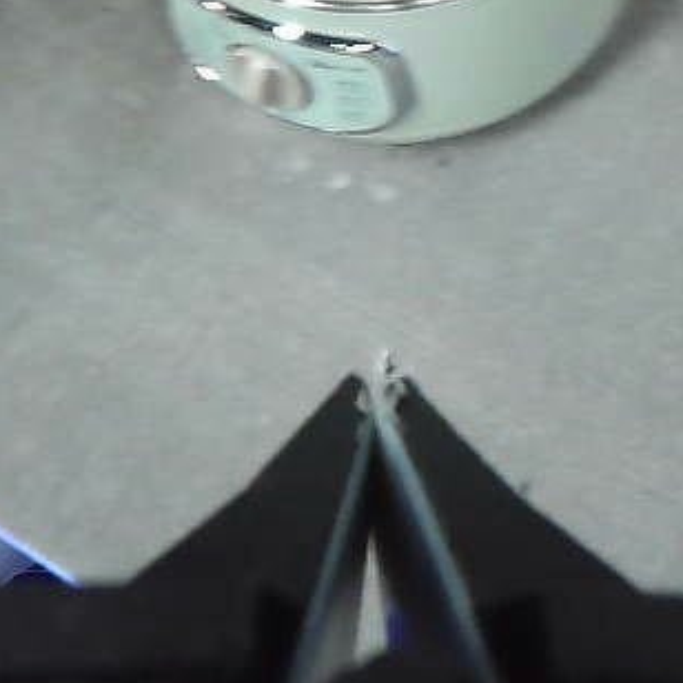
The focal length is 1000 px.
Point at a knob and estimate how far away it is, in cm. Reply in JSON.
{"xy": [262, 78], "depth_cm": 43.2}
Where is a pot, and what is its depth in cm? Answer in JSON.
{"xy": [302, 12], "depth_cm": 39.9}
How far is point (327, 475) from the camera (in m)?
0.098
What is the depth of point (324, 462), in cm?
10.1
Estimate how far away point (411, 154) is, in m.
0.511
